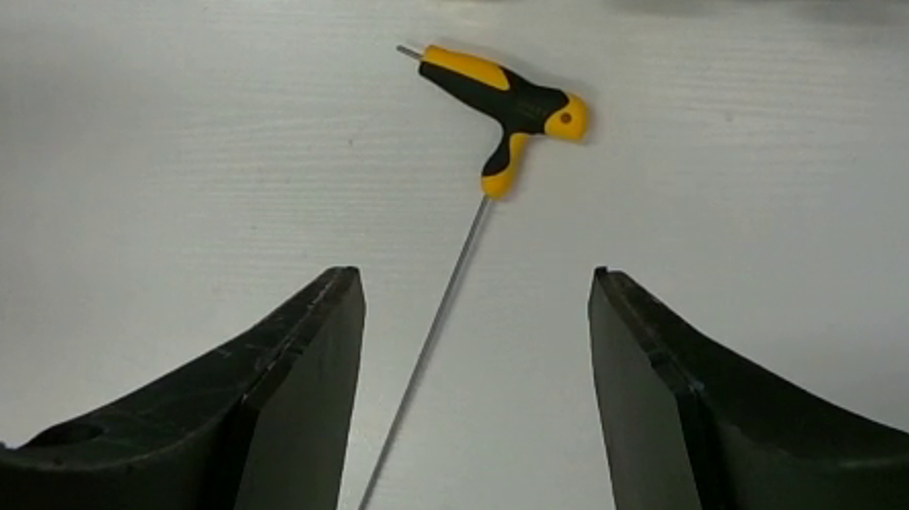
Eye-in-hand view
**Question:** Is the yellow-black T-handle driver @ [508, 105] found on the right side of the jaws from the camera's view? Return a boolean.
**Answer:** True

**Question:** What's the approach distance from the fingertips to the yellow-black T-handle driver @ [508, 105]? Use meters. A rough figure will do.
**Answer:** 0.17 meters.

